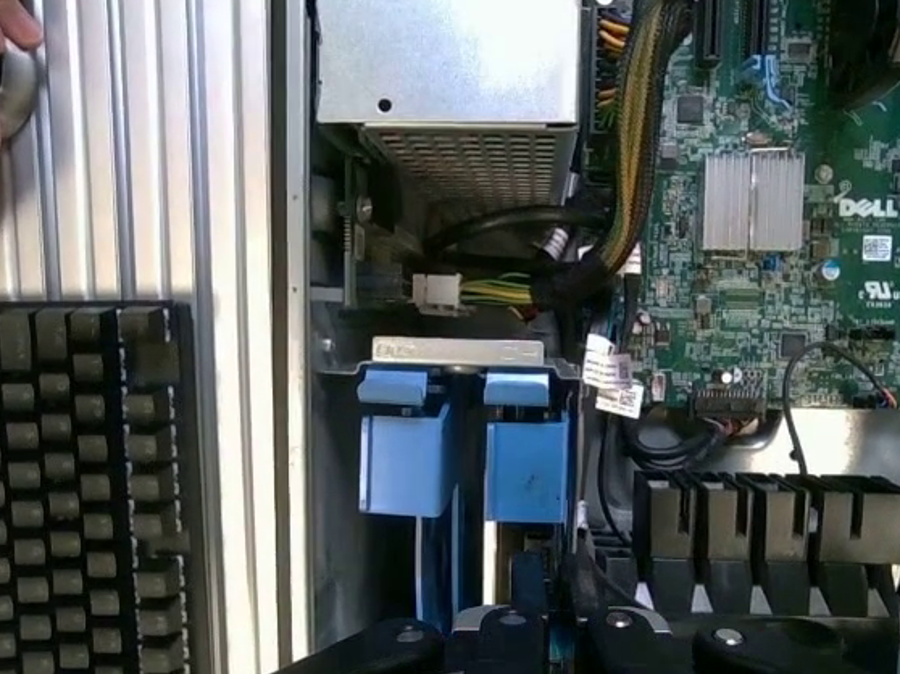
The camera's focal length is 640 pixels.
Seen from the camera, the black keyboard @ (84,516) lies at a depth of 11.9 inches.
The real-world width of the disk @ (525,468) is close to 0.8 inches.
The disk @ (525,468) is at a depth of 6.5 inches.
